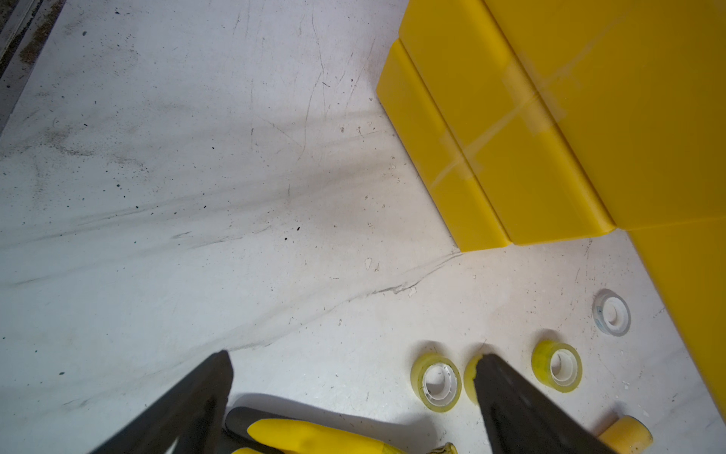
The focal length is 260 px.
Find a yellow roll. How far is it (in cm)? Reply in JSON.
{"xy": [556, 358], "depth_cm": 28.9}
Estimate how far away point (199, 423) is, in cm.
7.9
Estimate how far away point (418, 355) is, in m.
0.262
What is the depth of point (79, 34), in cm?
25.5
